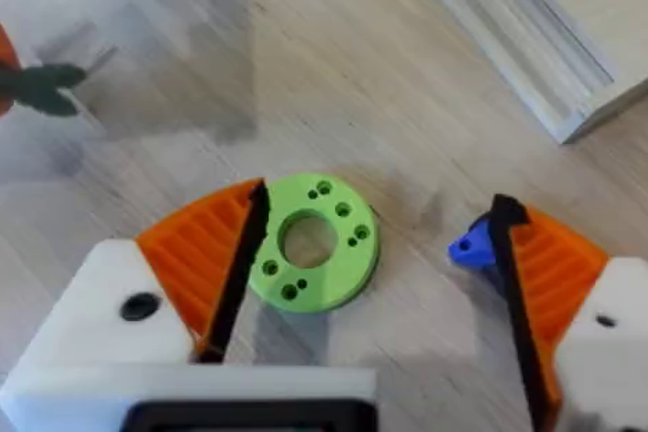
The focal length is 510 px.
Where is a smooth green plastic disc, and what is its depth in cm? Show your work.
Location: (315, 241)
Endpoints: (305, 312), (331, 176)
Apparent size = sqrt((331 - 305)**2 + (312 - 176)**2) = 138 px
Real size ~ 8.6 cm
Depth = focal length * real size / apparent size = 510 * 8.6 / 138 = 31.8 cm
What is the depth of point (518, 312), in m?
0.17
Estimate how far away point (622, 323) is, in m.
0.15
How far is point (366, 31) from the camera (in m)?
0.39
